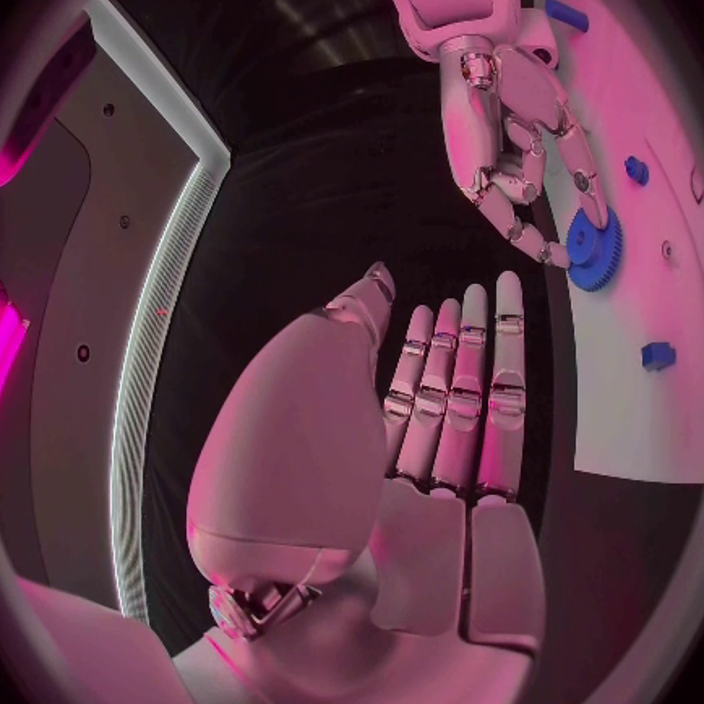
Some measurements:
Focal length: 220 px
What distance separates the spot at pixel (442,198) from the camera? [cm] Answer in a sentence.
The spot at pixel (442,198) lies at roughly 68.7 centimetres from the camera.

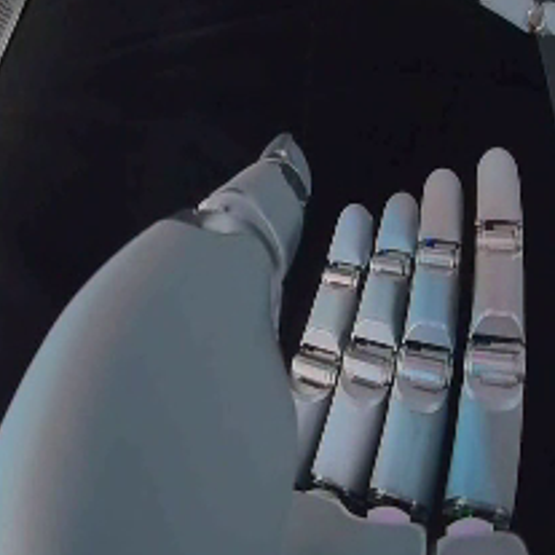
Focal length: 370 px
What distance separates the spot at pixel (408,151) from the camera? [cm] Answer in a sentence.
The spot at pixel (408,151) lies at roughly 64.9 centimetres from the camera.

